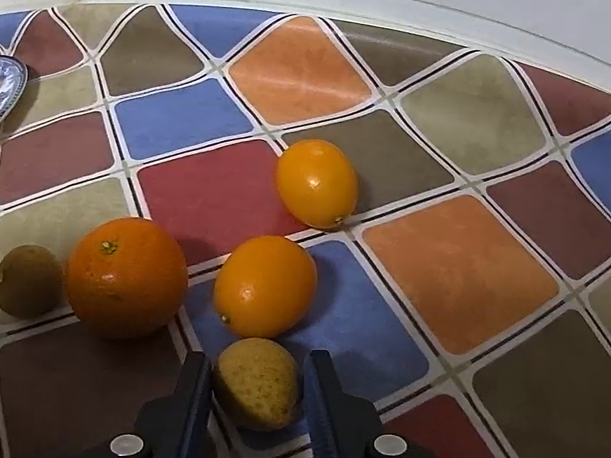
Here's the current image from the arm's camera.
[request] How wide is the orange seen at (268, 282), so I know how far to open the claw?
[reply] 3.4 centimetres
[request] Can you tell how far the orange seen at (268, 282) is from the camera?
[reply] 13.2 centimetres
[request] Distance of the speckled yellow-brown fruit seen at (256, 373) from the lens?
[reply] 11.6 centimetres
